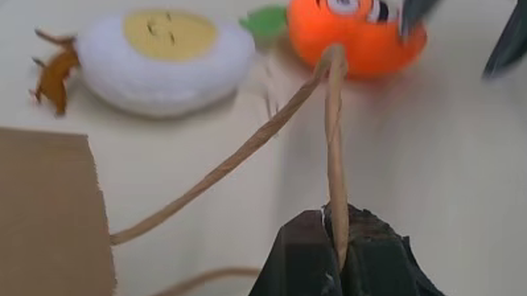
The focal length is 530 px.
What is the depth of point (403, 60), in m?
0.316
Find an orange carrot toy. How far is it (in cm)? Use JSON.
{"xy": [354, 19], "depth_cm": 29.5}
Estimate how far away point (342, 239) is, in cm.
7.6
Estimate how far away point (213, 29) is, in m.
0.288
